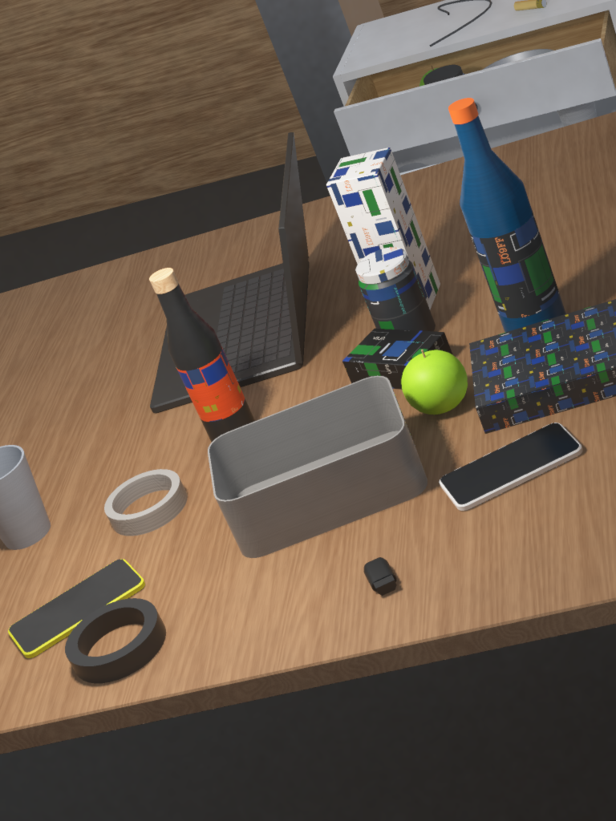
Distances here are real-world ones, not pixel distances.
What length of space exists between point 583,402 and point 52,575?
63.8 cm

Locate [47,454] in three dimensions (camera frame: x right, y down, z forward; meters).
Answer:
(-0.341, 0.057, 2.205)

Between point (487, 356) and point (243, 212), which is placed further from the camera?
point (243, 212)

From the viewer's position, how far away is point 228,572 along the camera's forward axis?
182.0 cm

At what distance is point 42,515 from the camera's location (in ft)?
6.631

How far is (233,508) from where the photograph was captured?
179.1 cm

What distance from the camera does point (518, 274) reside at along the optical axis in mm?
1941

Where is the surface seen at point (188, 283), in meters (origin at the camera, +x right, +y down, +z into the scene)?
(-0.178, -0.189, 2.503)

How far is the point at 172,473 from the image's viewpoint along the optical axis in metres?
1.993

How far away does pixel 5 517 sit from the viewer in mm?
1991

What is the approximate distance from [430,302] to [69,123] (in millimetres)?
3168

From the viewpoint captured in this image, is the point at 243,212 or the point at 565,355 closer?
the point at 565,355

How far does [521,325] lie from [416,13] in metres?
1.746

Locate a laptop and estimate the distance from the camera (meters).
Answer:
(254,308), 2.318 meters

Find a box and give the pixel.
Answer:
[391, 353]

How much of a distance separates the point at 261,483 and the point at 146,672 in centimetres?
30.9

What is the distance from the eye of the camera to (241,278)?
7.933 ft

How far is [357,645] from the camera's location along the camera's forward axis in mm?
1633

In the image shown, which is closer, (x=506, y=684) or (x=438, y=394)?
(x=438, y=394)
